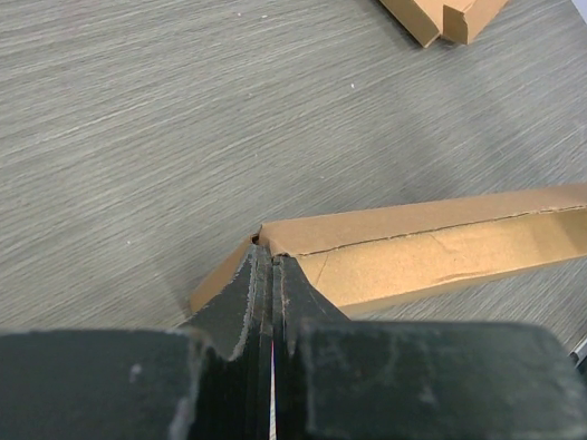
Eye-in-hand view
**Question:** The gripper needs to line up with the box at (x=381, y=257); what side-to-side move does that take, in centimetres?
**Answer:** Right by 4.2 cm.

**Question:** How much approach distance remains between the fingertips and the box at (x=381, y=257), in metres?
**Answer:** 0.010 m.

